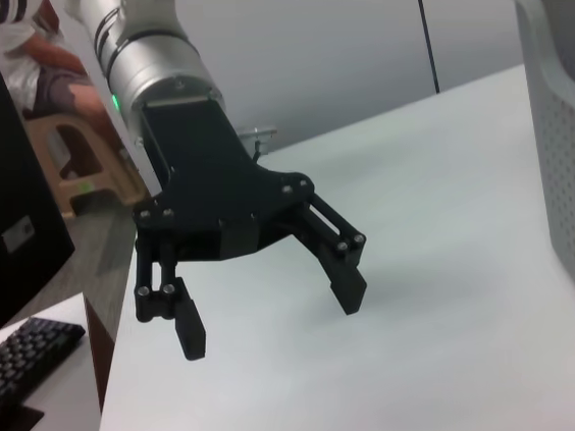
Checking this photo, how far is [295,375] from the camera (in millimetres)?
410

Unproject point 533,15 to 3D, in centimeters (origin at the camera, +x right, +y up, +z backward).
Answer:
(11.7, 9.5, -29.5)

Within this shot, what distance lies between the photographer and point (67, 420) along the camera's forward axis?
755 millimetres

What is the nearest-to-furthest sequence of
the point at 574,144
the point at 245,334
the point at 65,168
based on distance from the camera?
1. the point at 574,144
2. the point at 245,334
3. the point at 65,168

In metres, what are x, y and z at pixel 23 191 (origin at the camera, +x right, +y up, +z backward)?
(-0.338, 0.031, -0.811)

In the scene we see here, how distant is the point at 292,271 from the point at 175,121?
18.7 centimetres

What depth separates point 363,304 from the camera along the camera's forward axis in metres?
0.445

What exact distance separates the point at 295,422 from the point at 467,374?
108mm

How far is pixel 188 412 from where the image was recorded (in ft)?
1.362

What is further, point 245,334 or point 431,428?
point 245,334

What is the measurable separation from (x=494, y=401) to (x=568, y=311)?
8.1 centimetres

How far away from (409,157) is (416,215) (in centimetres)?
10.2

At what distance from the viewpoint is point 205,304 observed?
0.509 m

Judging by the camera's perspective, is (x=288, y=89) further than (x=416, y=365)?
Yes

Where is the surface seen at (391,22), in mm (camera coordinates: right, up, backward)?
(118, 218, -702)

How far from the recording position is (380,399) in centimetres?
37.0

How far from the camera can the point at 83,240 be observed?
7.466ft

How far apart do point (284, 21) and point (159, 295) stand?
0.473 meters

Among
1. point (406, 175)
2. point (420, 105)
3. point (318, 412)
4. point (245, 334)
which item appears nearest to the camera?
point (318, 412)

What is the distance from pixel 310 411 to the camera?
1.249 ft

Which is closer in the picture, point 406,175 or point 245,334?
point 245,334

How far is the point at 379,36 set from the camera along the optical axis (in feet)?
2.327

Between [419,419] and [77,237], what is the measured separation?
213.8cm
